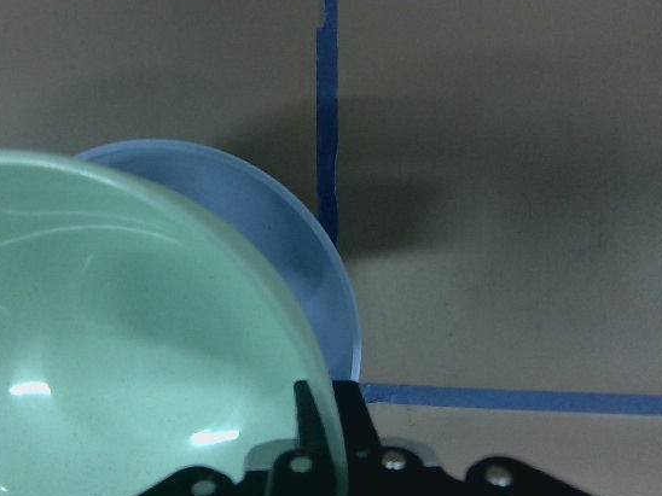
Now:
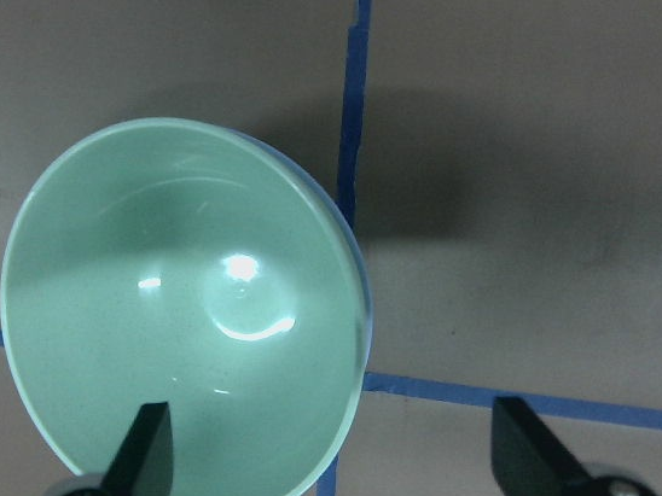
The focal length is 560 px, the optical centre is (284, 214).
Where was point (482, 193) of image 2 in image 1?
[468, 188]
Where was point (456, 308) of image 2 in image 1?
[451, 309]
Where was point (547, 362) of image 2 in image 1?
[551, 357]
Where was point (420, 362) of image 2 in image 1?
[420, 368]
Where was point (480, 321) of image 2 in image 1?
[477, 320]
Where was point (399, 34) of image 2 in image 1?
[367, 31]
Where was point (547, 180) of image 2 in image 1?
[533, 168]
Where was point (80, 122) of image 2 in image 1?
hidden
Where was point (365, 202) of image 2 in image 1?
[348, 207]
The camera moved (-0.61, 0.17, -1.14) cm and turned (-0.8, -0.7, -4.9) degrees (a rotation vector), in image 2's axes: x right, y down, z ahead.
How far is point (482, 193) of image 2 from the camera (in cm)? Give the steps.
In image 1: (468, 188)
Lens distortion: small
With the camera's turn undone = (468, 188) rotated by (0.8, 0.7, 4.9) degrees = (478, 196)
Shift in x = 478 - 482 = -4 px, too small to triangulate
Depth by eye ≈ 27.6 cm
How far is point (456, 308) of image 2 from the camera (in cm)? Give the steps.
In image 1: (451, 309)
Lens distortion: small
With the camera's turn undone = (451, 309) rotated by (0.8, 0.7, 4.9) degrees = (450, 316)
Shift in y = 316 - 308 = 8 px, too small to triangulate
Depth by eye ≈ 28.6 cm
